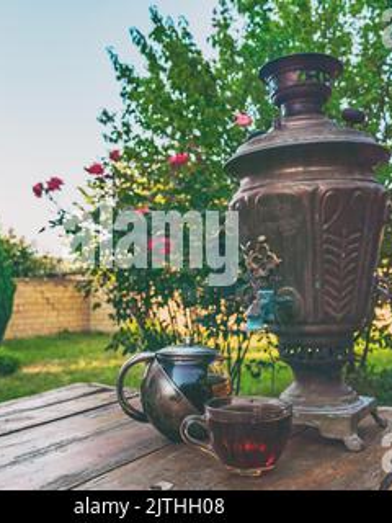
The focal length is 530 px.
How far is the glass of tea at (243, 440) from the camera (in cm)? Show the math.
Endpoints: (179, 433), (290, 433)
Real size ≈ 19.2 cm
Size in the image = 290 − 179 = 111 px
Depth = focal length × real size ÷ size in the image = 530 × 19.2 ÷ 111 = 91.7 cm
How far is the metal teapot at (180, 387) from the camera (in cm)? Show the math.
Endpoints: (115, 391), (231, 391)
Real size ≈ 24.4 cm
Size in the image = 231 − 115 = 116 px
Depth = focal length × real size ÷ size in the image = 530 × 24.4 ÷ 116 = 111.5 cm
